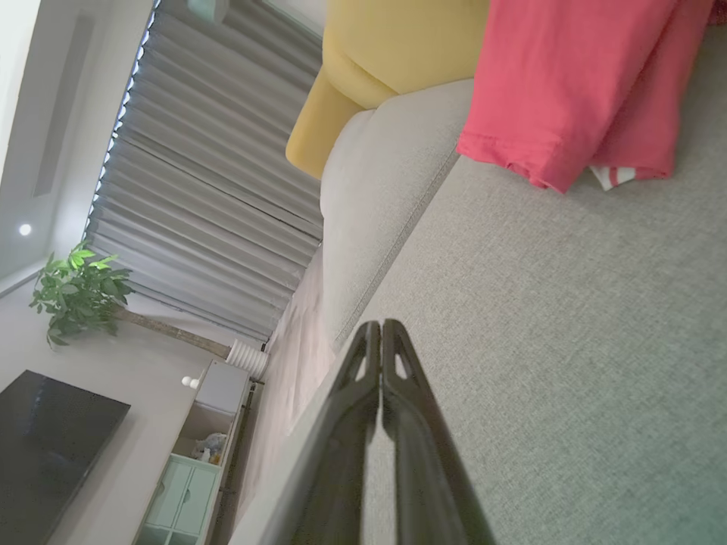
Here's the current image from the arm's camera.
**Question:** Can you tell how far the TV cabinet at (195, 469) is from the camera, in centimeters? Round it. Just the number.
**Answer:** 217

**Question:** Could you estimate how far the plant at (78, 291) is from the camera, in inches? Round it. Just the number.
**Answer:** 114

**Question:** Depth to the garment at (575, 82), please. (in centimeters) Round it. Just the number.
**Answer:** 17

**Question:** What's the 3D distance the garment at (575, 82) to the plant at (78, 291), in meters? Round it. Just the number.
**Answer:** 3.55

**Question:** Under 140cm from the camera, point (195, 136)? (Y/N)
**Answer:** N.

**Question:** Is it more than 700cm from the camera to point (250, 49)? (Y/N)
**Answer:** N.

